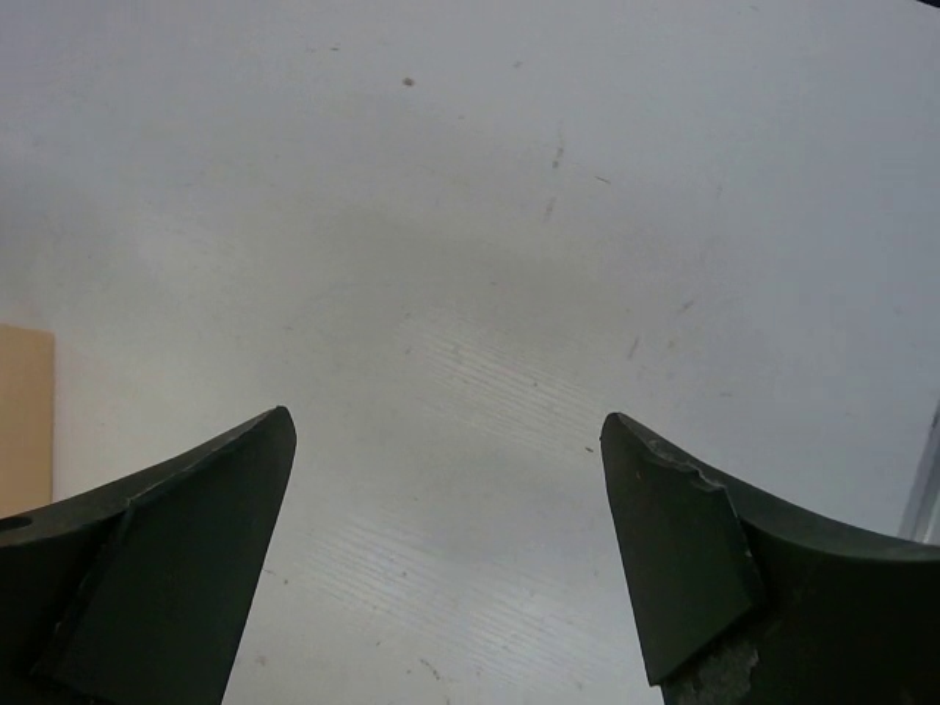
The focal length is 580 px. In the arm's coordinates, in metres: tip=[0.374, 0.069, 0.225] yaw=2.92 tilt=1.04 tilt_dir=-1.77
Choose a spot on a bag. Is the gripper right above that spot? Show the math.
Bag: at (21, 420)
Going straight down, the gripper lands at: (468, 440)
Offset right in the picture: about -0.263 m
Offset up in the picture: about 0.007 m
Picture right, in the arm's axes = (cos(yaw), sin(yaw)) = (cos(2.92), sin(2.92)) = (-0.976, 0.220)
Picture up, in the arm's axes = (-sin(yaw), cos(yaw)) = (-0.220, -0.976)
Move = offset right * picture right + offset up * picture up = -0.263 * (-0.976, 0.220) + 0.007 * (-0.220, -0.976) = (0.255, -0.065) m
Target = tip + move = (0.374, 0.069) + (0.255, -0.065) = (0.629, 0.004) m
Length of the move = sqrt(0.255^2 + (-0.065)^2) = 0.263 m
Lined up (within 0.02 m)? 0.263 >= 0.02, so no
